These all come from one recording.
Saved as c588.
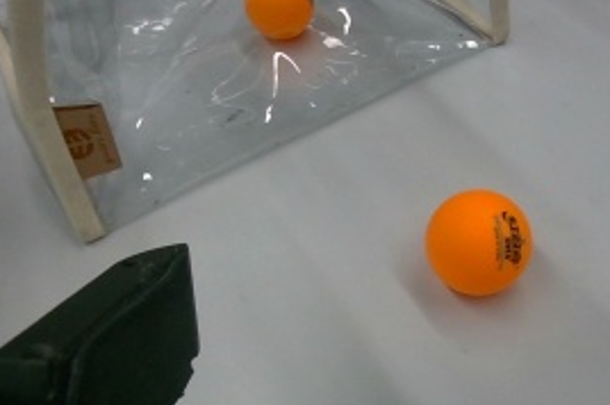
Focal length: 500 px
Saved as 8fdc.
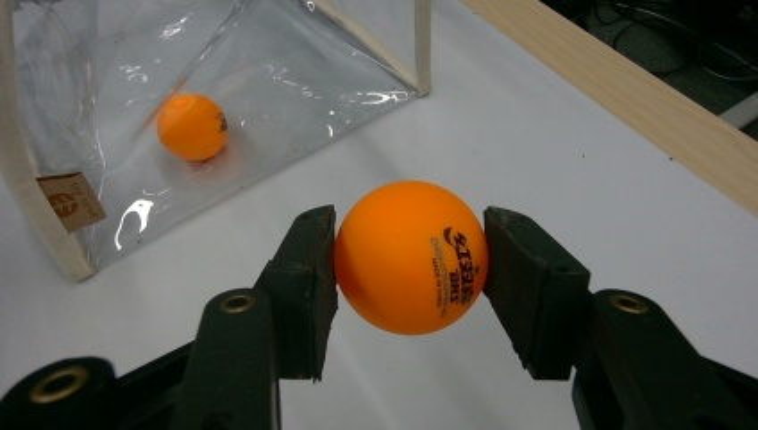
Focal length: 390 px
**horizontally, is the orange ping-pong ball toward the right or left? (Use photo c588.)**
Right

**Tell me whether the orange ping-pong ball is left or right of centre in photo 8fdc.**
Left

